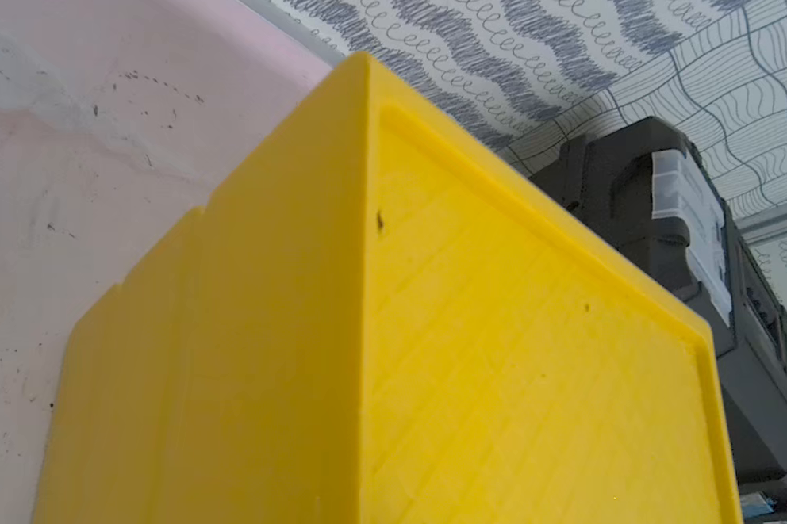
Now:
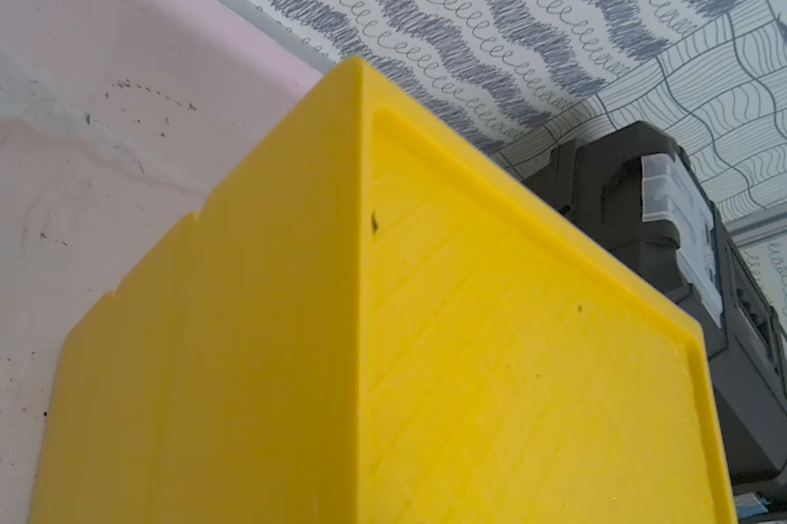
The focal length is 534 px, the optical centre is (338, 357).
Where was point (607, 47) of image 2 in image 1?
[619, 41]
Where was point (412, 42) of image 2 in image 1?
[422, 34]
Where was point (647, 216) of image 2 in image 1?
[657, 213]
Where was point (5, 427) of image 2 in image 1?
[11, 418]
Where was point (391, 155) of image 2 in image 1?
[399, 153]
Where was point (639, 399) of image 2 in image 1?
[645, 399]
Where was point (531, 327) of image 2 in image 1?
[537, 327]
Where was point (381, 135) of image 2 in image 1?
[389, 132]
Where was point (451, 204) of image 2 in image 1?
[459, 202]
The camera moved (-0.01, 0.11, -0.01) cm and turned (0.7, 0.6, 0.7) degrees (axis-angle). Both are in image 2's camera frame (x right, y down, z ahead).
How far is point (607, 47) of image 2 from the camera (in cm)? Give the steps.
Match in image 1: (619, 41)
Lens distortion: small, but non-square pixels can throw off triangulation
Depth by eye ≈ 45.3 cm
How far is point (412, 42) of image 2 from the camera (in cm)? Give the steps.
Match in image 1: (422, 34)
Lens distortion: small, but non-square pixels can throw off triangulation
Depth by eye ≈ 45.0 cm
